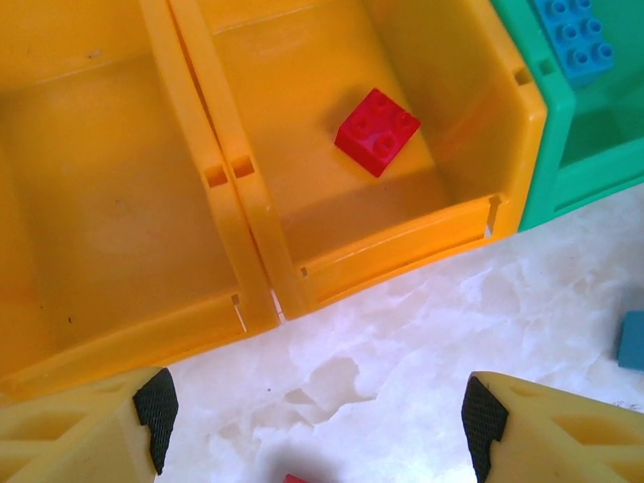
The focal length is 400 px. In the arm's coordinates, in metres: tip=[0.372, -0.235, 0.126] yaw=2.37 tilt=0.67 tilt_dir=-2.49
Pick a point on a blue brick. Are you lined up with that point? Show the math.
Blue brick: pixel (576, 36)
Going straight down, the gripper lands at: (291, 355)
Gap right in the picture ≈ 0.153 m
Gap up in the picture ≈ 0.175 m
Picture right, in the arm's axes = (cos(yaw), sin(yaw)) = (cos(2.37), sin(2.37)) = (-0.717, 0.697)
Picture up, in the arm's axes = (-sin(yaw), cos(yaw)) = (-0.697, -0.717)
Move = gap right × picture right + gap up × picture up = 0.153 × (-0.717, 0.697) + 0.175 × (-0.697, -0.717) = (-0.232, -0.019) m
Target = tip + move = (0.372, -0.235) + (-0.232, -0.019) = (0.140, -0.254) m
Distance to move = √((-0.232)² + (-0.019)²) = 0.233 m
Lined up (within 0.02 m)? 0.233 ≥ 0.02, so no
